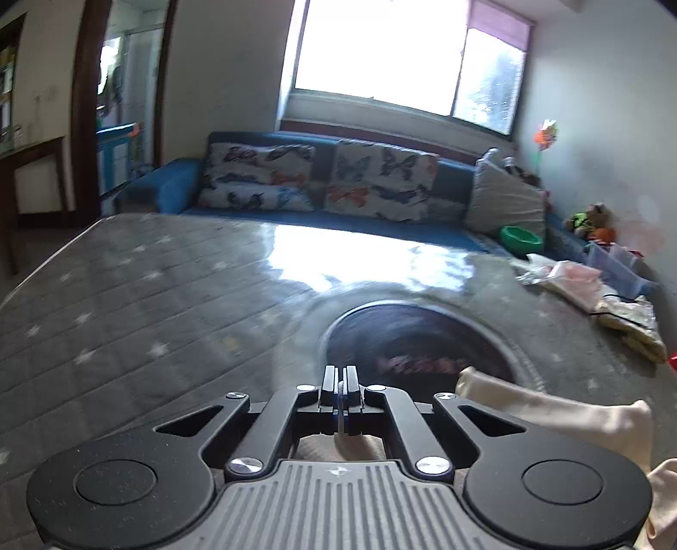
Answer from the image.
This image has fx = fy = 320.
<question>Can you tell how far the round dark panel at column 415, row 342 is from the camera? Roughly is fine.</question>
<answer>approximately 36 centimetres</answer>
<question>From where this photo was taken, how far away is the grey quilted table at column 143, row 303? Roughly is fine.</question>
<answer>approximately 34 centimetres</answer>
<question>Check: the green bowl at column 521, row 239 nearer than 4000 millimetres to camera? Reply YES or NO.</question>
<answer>YES</answer>
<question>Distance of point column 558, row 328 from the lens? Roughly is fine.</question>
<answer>approximately 43 centimetres</answer>
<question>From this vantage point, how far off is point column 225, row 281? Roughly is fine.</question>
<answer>approximately 41 centimetres</answer>
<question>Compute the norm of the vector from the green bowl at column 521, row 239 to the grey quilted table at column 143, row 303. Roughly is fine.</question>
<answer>approximately 194 centimetres</answer>
